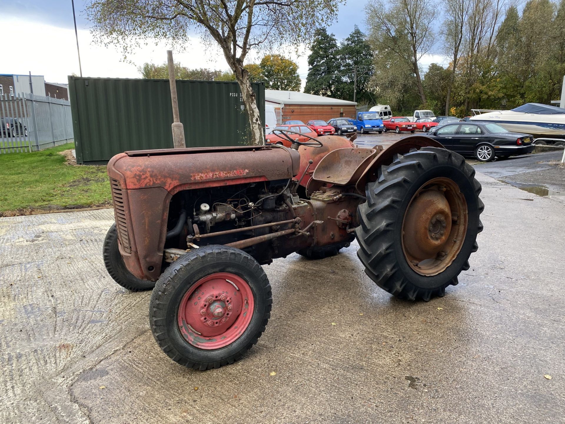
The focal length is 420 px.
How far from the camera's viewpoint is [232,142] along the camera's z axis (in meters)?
14.1

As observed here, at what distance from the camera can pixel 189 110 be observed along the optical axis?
1332cm

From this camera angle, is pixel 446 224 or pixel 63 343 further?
pixel 446 224

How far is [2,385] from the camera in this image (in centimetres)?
254

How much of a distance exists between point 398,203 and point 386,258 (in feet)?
1.47

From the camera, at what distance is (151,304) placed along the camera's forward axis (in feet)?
8.18

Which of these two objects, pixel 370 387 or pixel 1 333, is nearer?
pixel 370 387

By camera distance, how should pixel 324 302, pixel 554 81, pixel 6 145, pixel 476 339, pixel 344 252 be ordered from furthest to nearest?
pixel 554 81 → pixel 6 145 → pixel 344 252 → pixel 324 302 → pixel 476 339

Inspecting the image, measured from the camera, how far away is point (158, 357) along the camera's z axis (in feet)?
9.28

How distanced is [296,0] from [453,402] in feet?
40.2

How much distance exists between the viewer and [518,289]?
12.6 ft

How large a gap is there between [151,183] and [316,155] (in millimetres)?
2307

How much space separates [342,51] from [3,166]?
168 feet

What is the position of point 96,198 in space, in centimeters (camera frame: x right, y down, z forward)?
(-354, -27, 790)

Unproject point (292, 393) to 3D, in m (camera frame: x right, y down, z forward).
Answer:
(0.06, 1.06, 2.44)

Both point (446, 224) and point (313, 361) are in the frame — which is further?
point (446, 224)

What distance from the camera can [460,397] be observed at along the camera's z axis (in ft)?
7.82

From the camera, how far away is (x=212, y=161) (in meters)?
2.95

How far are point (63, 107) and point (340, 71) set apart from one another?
1712 inches

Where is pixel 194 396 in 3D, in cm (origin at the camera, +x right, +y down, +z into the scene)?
(-52, 107, 243)

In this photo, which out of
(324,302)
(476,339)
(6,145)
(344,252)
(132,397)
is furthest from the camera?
(6,145)

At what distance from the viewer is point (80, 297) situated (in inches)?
149

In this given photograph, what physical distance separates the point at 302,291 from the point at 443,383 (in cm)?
164
